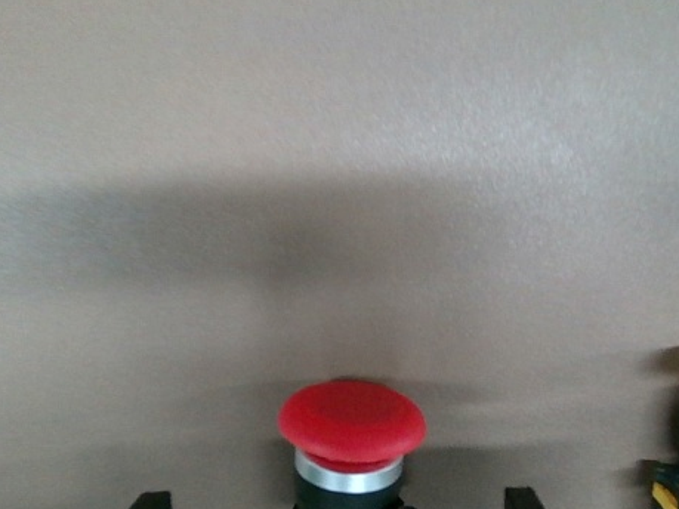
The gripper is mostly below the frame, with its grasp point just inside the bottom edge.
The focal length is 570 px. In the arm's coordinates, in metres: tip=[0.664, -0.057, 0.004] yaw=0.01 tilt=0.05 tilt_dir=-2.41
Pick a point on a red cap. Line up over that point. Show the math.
Red cap: pixel (354, 426)
Where the gripper would land: (338, 500)
Gap right in the picture ≈ 0.005 m
Gap up in the picture ≈ 0.028 m
Picture right, in the arm's axes = (cos(yaw), sin(yaw)) = (cos(0.01), sin(0.01)) = (1.000, 0.010)
Picture up, in the arm's axes = (-sin(yaw), cos(yaw)) = (-0.010, 1.000)
Move = gap right * picture right + gap up * picture up = 0.005 * (1.000, 0.010) + 0.028 * (-0.010, 1.000) = (0.005, 0.028) m
New position = tip + move = (0.664, -0.057) + (0.005, 0.028) = (0.669, -0.029) m
Distance to move = sqrt(0.005^2 + 0.028^2) = 0.028 m
Already lined up (within 0.02 m)? 0.028 >= 0.02, so no
